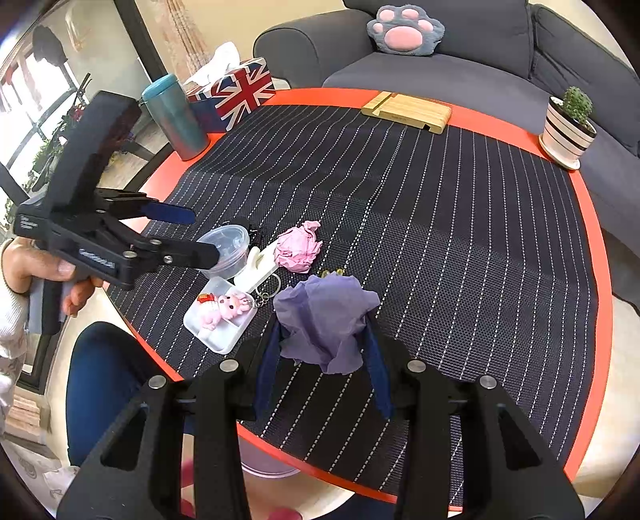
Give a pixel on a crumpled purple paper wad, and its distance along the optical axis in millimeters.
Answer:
[323,316], 108 millimeters

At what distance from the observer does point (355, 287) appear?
0.11 metres

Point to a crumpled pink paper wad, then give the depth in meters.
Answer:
[299,247], 0.189 meters

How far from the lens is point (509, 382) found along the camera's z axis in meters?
0.13

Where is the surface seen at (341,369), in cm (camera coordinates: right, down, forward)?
(1.1, 5.5, 11.5)

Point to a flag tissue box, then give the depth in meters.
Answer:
(235, 90), 0.353 meters

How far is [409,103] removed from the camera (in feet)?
1.02

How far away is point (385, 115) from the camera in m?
0.31

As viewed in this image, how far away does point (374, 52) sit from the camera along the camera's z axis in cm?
66.2

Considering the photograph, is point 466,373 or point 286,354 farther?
point 466,373

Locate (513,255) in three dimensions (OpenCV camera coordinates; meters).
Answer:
(0.182, -0.003, 0.180)

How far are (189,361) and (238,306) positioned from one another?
0.08 m

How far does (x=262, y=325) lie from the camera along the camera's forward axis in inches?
7.70

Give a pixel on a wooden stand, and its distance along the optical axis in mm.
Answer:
(406, 110), 300 mm

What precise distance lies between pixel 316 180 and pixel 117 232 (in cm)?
20.5

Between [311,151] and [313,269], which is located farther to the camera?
[311,151]

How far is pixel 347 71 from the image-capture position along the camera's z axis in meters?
0.55

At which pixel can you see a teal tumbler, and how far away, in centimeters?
[173,115], 29.3 centimeters

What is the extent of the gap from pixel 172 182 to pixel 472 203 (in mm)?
429

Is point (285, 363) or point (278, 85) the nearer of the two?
point (285, 363)

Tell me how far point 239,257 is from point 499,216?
25.9 centimetres

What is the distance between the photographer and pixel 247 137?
35.4 cm
